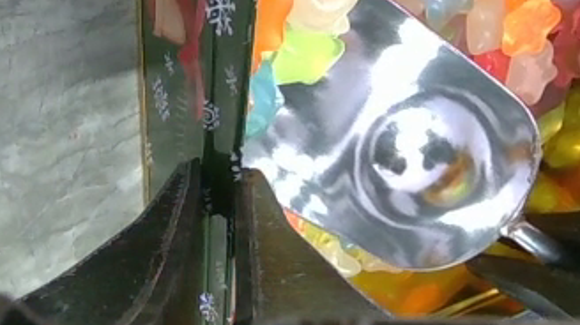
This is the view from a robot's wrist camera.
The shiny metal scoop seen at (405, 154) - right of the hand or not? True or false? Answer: True
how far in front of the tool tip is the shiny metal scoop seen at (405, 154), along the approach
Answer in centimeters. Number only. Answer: 2
